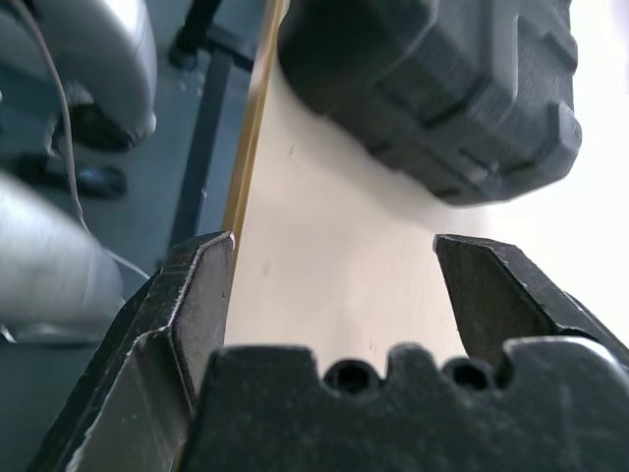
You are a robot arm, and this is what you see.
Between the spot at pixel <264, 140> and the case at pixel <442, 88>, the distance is seven centimetres.
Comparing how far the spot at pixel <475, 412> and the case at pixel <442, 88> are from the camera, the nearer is the spot at pixel <475, 412>.
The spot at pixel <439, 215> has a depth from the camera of twenty-two centimetres.
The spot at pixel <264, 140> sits sixteen centimetres from the camera.
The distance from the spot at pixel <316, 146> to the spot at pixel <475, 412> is fourteen centimetres.
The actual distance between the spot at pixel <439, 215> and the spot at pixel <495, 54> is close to nine centimetres.
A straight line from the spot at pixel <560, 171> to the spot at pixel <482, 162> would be four centimetres long.
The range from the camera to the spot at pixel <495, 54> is fourteen centimetres.
